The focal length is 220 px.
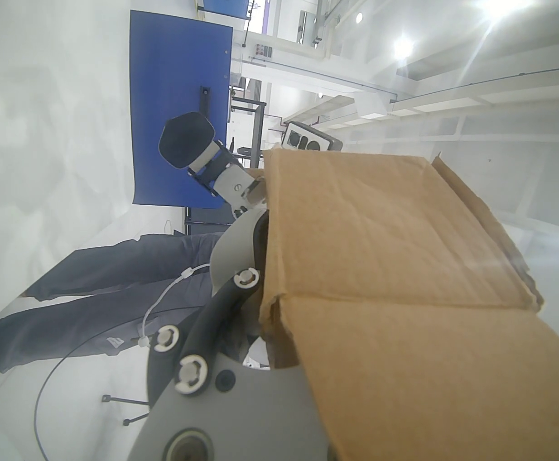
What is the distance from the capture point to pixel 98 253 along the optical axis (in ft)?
2.61

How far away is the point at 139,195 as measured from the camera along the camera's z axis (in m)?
0.50

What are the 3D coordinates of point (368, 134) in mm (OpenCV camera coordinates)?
(2285, -2469, 5576)

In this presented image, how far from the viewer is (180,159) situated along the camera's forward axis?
0.720 ft

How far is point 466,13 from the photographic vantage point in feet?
9.80

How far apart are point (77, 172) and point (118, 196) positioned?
0.12 m

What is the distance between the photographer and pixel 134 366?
2.02m

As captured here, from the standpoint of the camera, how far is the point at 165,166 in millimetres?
491

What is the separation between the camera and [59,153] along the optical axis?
0.21 m

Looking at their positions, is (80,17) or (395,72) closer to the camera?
(80,17)

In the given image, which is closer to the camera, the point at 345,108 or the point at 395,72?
the point at 395,72

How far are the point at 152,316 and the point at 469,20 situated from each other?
548.5cm

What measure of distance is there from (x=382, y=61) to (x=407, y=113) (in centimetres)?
129.9

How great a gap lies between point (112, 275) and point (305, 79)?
5.36 meters

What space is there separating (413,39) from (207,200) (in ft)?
18.80

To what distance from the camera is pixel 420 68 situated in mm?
4370

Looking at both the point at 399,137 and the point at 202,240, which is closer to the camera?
the point at 202,240

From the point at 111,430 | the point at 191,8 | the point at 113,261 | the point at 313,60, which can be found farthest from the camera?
the point at 313,60

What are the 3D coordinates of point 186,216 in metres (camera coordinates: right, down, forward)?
(-1.784, -0.266, 4.128)

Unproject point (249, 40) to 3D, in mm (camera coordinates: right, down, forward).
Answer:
(-630, -3992, 4363)

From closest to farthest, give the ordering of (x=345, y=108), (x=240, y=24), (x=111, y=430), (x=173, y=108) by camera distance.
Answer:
1. (x=173, y=108)
2. (x=111, y=430)
3. (x=240, y=24)
4. (x=345, y=108)

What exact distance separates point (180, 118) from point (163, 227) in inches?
124.17

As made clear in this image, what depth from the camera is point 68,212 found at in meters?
0.23
